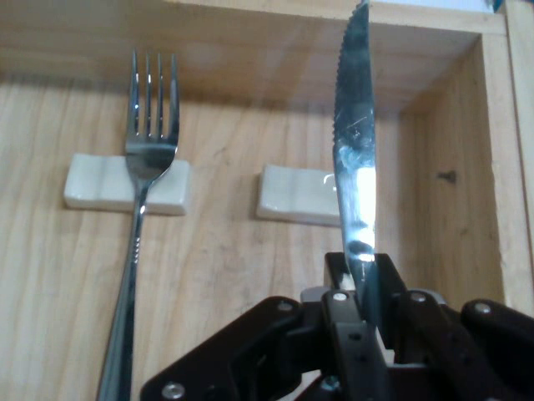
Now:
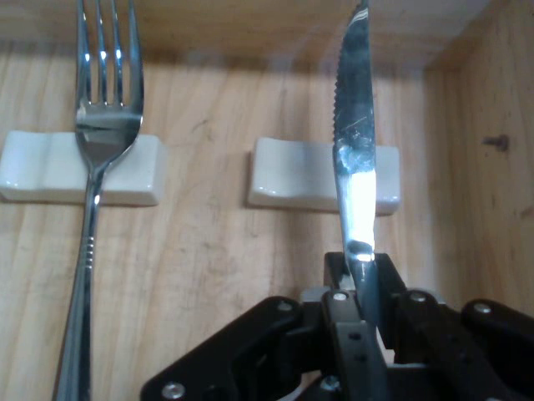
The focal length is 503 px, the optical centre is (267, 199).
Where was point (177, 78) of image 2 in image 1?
[202, 114]
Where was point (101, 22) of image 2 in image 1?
[147, 71]
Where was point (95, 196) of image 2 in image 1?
[141, 207]
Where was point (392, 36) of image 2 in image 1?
[374, 88]
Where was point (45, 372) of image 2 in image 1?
[98, 339]
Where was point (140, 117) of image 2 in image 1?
[176, 146]
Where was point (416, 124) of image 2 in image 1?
[391, 157]
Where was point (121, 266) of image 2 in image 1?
[157, 261]
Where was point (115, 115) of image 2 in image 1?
[157, 145]
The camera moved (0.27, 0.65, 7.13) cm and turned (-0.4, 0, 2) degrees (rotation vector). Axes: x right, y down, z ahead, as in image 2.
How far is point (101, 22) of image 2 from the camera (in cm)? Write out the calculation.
Same point in image 1: (147, 71)
Lens distortion: small
Corrected for the turn = (147, 71) rotated by (0.4, 0, -2) degrees = (142, 72)
Parallax in y = 72 - 22 = 50 px
Pixels from centre = 72 - 199 = -127 px
Depth = (focal length · move down - pixels from centre · move ahead) / parallax = (503 · 0.65 - (-127) · 7.13) / 50 = (326.95 - (-905.51)) / 50 = 1232.46 / 50 = 24.6 cm
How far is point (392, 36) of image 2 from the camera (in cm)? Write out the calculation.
Same point in image 1: (374, 88)
Lens distortion: small
Corrected for the turn = (374, 88) rotated by (0.4, 0, -2) degrees = (370, 81)
Parallax in y = 81 - 36 = 45 px
Pixels from centre = 81 - 199 = -118 px
Depth = (focal length · move down - pixels from centre · move ahead) / parallax = (503 · 0.65 - (-118) · 7.13) / 45 = (326.95 - (-841.34)) / 45 = 1168.29 / 45 = 26.0 cm
